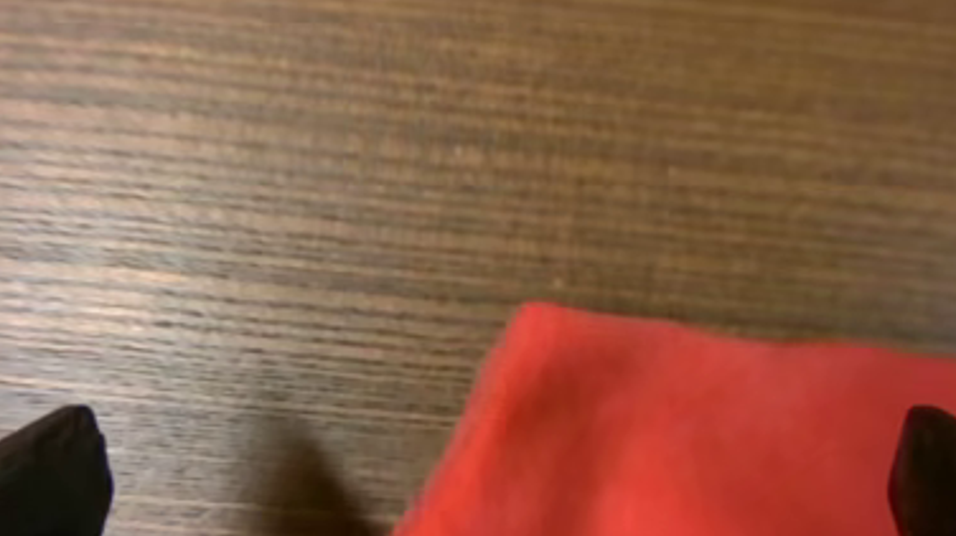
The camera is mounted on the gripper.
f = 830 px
- tool tip to the red fabric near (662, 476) along axis: 26 mm
- the red fabric lateral side vs the fingertips: right
